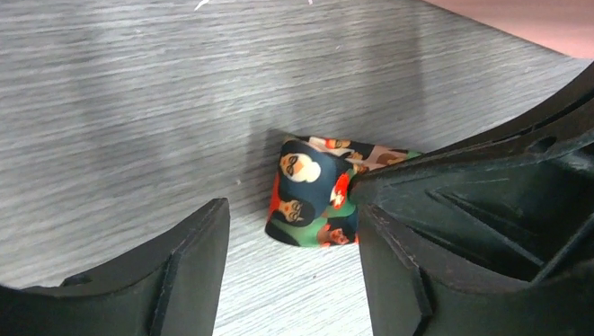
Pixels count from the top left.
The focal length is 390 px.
Operator: How far away does pixel (220, 124) sit from the point where this was shot? Use cm. Leave out the unit.
Robot: 16.1
Operator: Where along the depth axis is pixel (571, 266), counting from the camera? Use cm. Leave out the unit.
Robot: 13.3
Operator: Say the depth of pixel (270, 1). Use cm. Leave out the unit.
Robot: 16.1
Operator: Find the distance between pixel (133, 187) and the camera. Use cm. Leave out the unit.
Robot: 14.9
Operator: depth check: pixel (452, 179) beyond pixel (22, 163)? Yes or no?
Robot: yes
Operator: Find the distance between pixel (109, 207) and the camera. Use cm. Leave out the unit.
Robot: 14.7
Operator: Give me the direct distance from pixel (220, 124) to pixel (109, 207). Use cm. Leave out the unit.
Robot: 5.3
